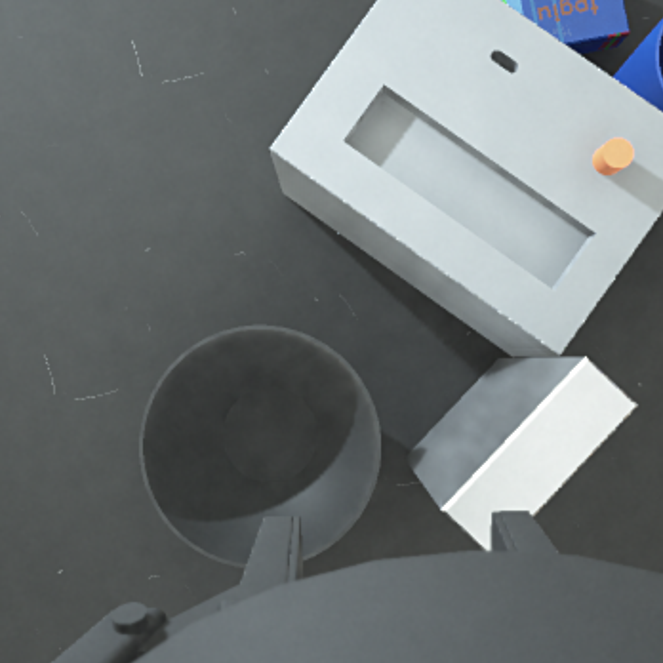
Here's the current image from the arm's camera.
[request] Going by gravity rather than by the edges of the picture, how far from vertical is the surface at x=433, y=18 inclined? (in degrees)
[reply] 90
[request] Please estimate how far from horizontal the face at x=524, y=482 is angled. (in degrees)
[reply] 0
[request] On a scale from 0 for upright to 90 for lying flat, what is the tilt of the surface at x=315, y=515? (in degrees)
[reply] 30
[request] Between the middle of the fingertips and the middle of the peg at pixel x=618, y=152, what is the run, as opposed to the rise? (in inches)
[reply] 6
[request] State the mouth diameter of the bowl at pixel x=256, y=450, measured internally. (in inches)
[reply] 4
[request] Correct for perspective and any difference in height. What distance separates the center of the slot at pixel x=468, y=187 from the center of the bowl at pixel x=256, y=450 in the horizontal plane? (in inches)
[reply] 5
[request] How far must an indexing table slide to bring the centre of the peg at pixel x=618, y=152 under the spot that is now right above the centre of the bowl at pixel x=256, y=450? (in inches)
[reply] 7
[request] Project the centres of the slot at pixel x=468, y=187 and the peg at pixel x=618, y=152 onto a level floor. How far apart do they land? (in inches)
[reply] 2
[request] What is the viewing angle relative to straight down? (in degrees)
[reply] 2
